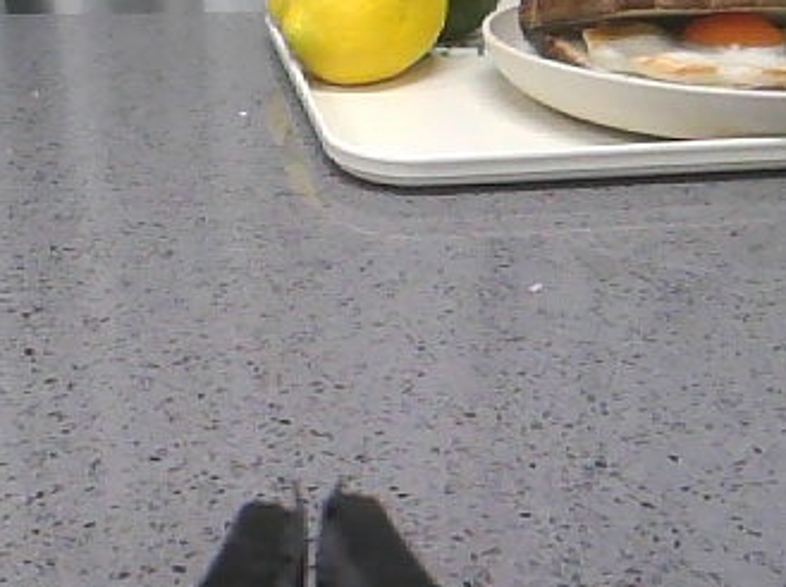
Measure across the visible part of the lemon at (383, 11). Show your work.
Physical span: about 7.5 cm
Endpoints: (283, 11), (445, 11)
Apparent span = 445 - 283 = 162 px
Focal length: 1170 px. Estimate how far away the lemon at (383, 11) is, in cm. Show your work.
Distance = focal length * physical span / apparent span = 1170 * 7.5 / 162 = 54.2 cm
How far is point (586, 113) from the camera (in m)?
0.465
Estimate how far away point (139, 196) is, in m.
0.416
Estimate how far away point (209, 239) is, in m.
0.380
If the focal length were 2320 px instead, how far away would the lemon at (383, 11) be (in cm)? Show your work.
Distance = focal length * physical span / apparent span = 2320 * 7.5 / 162 = 107.4 cm
